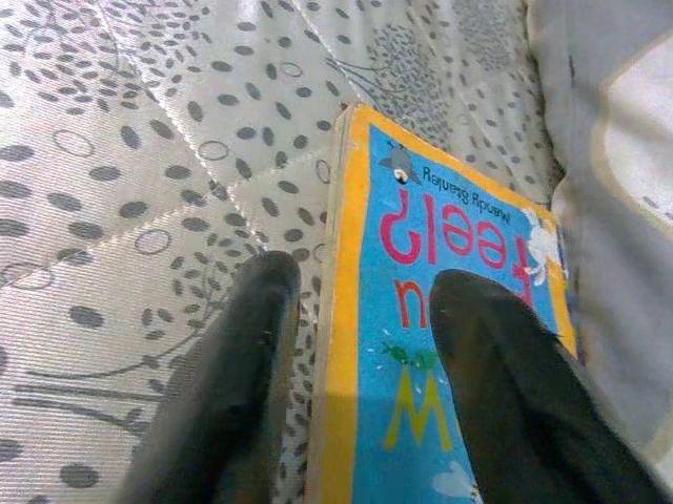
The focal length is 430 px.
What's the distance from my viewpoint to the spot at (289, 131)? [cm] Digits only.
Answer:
16
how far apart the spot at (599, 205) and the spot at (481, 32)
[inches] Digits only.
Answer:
5
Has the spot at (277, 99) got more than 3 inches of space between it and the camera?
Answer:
yes
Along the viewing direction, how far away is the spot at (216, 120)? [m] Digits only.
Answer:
0.15
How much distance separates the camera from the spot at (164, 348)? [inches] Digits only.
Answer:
5
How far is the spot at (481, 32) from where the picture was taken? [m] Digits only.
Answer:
0.27
